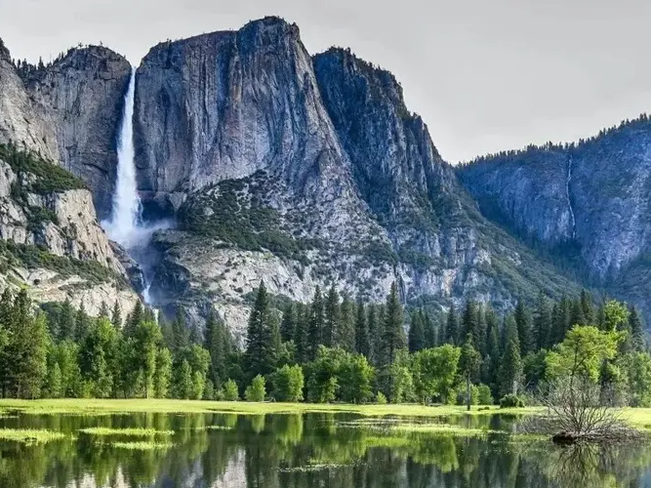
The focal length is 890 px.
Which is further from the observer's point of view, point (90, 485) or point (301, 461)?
point (301, 461)

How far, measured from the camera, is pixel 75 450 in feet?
168

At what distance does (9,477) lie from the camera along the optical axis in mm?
39962

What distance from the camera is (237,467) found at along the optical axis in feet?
154

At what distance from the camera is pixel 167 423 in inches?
3100

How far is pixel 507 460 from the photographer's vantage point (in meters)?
51.4

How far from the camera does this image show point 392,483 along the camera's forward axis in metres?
41.9

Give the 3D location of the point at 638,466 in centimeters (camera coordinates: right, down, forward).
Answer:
(1656, 1176, 4824)

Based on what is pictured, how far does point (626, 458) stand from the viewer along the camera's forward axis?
171 ft

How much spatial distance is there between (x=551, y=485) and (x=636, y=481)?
4.45 meters

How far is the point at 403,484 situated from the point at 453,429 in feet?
119

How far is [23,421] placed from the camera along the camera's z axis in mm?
74336

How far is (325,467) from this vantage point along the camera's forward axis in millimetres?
46969

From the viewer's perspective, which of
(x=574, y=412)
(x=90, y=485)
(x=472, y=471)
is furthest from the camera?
(x=574, y=412)

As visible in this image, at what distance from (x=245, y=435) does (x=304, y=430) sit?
834 centimetres

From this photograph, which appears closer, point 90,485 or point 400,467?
point 90,485

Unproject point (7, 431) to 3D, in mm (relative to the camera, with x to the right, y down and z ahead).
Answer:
(-21891, 12935, 60442)

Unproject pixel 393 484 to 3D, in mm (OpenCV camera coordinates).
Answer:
(3153, 11152, 41627)

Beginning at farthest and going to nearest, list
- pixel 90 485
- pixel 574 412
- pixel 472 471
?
pixel 574 412 → pixel 472 471 → pixel 90 485

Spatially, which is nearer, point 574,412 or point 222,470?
point 222,470

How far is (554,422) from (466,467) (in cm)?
2000

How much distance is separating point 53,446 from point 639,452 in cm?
3554

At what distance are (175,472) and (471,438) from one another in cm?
2990
